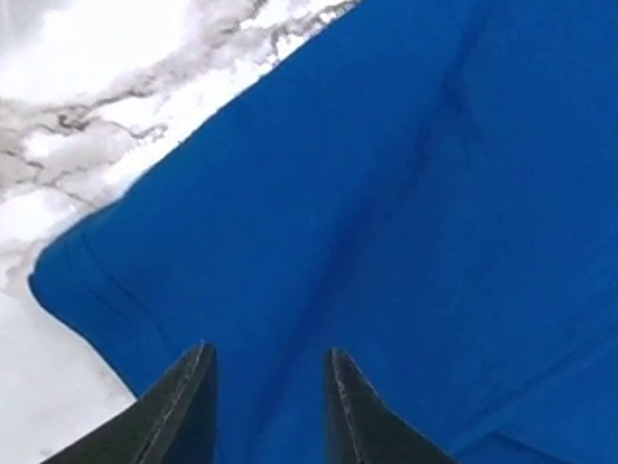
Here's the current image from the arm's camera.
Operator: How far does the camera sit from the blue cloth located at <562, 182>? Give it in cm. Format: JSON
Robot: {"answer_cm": 21.7}
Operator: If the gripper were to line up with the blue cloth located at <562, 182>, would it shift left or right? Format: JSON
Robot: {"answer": "right"}
